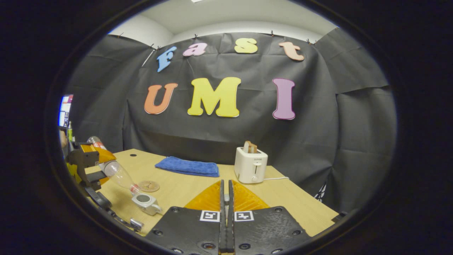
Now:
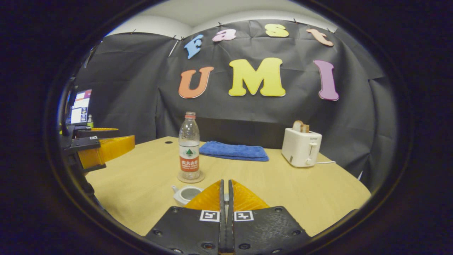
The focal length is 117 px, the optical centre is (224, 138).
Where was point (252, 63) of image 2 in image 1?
[212, 82]
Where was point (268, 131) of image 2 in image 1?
[221, 149]
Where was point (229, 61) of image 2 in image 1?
[192, 79]
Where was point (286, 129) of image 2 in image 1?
[237, 149]
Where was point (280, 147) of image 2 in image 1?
[233, 163]
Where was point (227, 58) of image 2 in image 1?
[191, 76]
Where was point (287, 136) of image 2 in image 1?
[237, 155]
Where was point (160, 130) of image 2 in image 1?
[127, 142]
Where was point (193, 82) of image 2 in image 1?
[157, 98]
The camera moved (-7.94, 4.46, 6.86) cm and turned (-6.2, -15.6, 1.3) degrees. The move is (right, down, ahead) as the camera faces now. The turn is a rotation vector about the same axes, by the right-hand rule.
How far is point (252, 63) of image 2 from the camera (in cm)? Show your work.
Match in image 1: (212, 82)
Lens distortion: too large to triangulate
Depth by eye ~ 59.9 cm
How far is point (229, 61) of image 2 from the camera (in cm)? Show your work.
Match in image 1: (192, 79)
Lens distortion: too large to triangulate
Depth by eye ~ 65.8 cm
